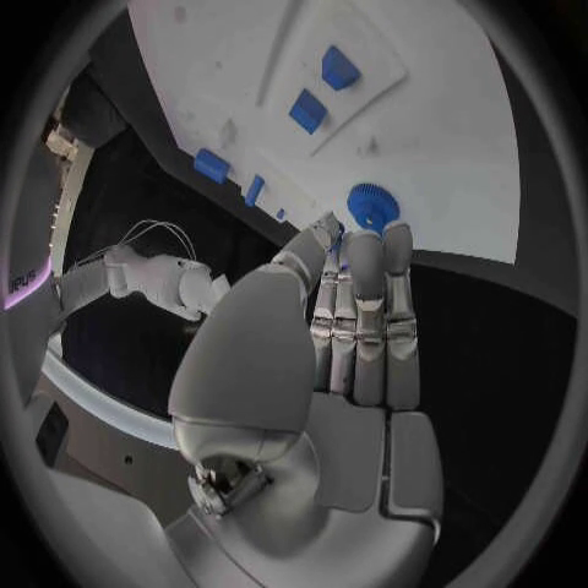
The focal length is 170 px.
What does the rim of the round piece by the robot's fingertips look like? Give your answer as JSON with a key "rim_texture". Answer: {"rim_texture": "ridged with many small teeth"}
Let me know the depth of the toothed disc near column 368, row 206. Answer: 150 millimeters
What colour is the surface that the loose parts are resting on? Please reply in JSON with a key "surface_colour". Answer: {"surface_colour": "white"}
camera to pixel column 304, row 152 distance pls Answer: 151 millimeters
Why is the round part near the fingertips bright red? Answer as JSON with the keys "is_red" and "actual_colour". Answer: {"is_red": false, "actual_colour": "blue"}
